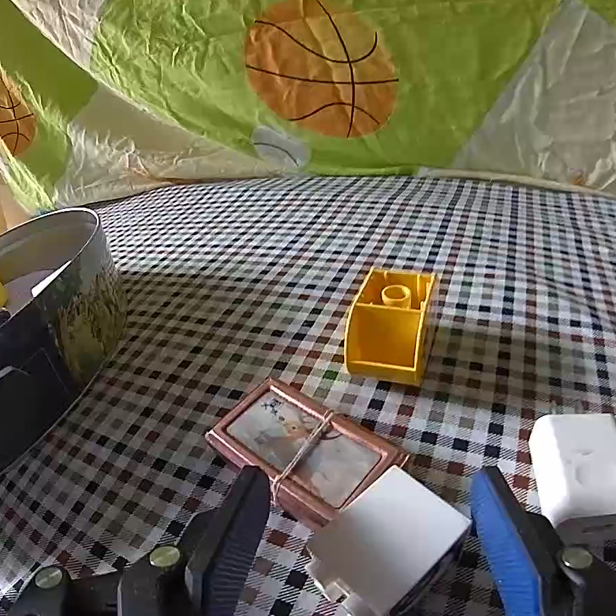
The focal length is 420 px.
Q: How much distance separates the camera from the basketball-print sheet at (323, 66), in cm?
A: The depth is 33 cm.
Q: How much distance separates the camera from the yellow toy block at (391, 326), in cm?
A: The depth is 18 cm.
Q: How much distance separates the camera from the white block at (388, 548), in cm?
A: The depth is 11 cm.
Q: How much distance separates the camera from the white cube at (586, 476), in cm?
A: The depth is 13 cm.
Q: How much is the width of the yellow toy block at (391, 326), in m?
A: Roughly 0.03 m.
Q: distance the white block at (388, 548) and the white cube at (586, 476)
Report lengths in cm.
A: That's roughly 8 cm.
